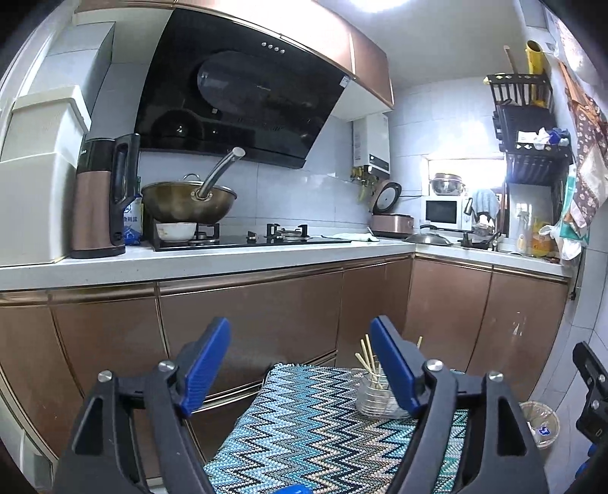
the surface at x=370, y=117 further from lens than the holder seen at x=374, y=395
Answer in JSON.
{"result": true}

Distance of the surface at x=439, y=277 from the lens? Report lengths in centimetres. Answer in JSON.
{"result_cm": 103.8}

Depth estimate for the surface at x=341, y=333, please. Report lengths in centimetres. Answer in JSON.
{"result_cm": 82.1}

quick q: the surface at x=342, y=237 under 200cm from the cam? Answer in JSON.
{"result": true}

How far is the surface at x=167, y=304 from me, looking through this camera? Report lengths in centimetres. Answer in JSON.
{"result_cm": 42.2}

